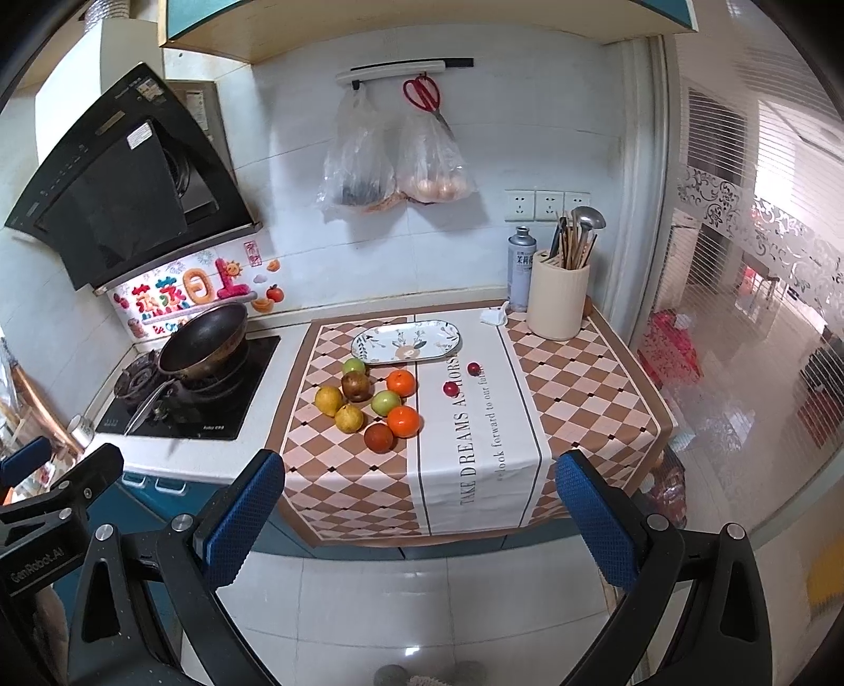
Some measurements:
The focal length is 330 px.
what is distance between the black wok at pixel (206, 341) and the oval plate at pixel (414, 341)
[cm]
Roughly 62.5 cm.
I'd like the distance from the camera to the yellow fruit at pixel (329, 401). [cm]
Somewhere near 66.0 cm.
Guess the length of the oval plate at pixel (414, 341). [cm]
Approximately 27.6 cm.
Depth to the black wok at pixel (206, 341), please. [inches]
About 32.5 in from the camera.
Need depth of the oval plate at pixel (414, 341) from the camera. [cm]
Around 83.7 cm.
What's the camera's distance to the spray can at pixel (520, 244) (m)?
It's roughly 0.785 m from the lens.
